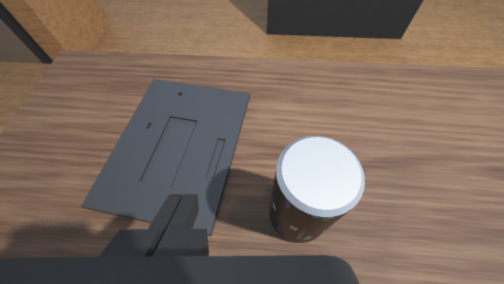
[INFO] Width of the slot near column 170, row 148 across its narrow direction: 4 centimeters
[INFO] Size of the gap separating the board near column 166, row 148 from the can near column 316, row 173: 6 centimeters
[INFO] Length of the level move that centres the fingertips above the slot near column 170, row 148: 14 centimeters
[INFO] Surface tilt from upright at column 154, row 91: 90 deg
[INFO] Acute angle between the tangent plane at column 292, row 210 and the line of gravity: 0 deg
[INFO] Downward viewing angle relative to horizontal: 59 deg
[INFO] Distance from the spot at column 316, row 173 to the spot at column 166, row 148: 22 centimeters
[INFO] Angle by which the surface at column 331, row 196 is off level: 0 deg
